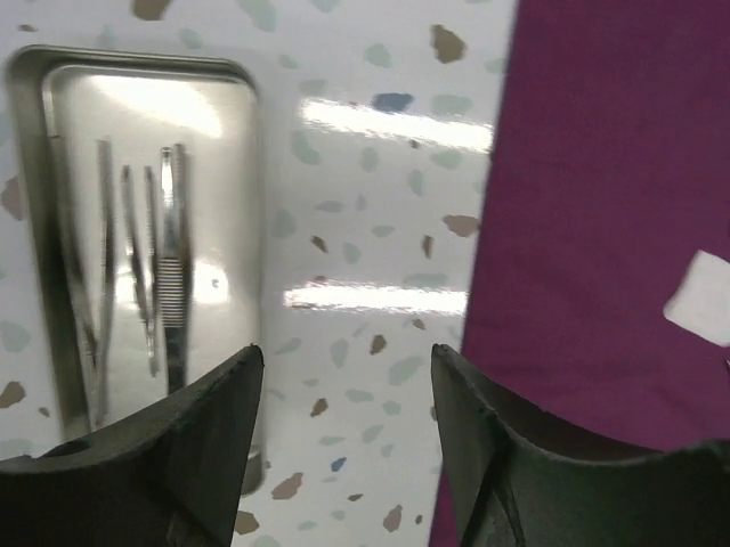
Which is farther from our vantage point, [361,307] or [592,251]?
[592,251]

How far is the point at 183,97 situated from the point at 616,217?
0.24 m

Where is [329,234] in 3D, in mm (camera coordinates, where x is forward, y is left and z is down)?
(223, 22, -22)

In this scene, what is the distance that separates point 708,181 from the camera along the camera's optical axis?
26.5 centimetres

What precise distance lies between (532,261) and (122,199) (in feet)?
0.69

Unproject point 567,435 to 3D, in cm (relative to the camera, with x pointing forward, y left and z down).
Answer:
(7.5, -3.3, 2.7)

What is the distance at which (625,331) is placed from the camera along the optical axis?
281 mm

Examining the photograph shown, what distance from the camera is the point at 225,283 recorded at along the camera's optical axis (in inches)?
8.59

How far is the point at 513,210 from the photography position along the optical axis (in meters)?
0.24

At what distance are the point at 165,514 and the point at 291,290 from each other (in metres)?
0.15

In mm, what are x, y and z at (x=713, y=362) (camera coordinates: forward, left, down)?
(306, -238, 60)

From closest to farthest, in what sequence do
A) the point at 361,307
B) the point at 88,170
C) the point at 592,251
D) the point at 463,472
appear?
the point at 463,472
the point at 88,170
the point at 361,307
the point at 592,251

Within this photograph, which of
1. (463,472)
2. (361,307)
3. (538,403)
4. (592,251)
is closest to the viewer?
(463,472)

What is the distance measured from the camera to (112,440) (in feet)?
0.25

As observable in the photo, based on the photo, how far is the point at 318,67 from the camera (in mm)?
202

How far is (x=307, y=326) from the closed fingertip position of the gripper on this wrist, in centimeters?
9.0

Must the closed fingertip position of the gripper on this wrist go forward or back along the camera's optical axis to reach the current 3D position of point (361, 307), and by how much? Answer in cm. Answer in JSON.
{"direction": "forward", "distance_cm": 9.0}

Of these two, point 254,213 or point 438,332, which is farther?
point 438,332

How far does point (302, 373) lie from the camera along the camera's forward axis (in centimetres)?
24.1

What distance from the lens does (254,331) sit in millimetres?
228

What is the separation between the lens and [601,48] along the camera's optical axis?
0.747ft

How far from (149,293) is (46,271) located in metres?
0.04

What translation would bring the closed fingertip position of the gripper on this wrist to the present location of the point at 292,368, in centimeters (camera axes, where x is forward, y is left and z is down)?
(9.0, 3.5, 2.5)

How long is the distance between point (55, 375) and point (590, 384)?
0.29m

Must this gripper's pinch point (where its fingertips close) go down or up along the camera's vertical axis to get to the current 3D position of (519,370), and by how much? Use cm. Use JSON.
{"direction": "down", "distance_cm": 3.3}

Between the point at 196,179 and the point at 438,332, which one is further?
the point at 438,332

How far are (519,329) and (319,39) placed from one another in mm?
188
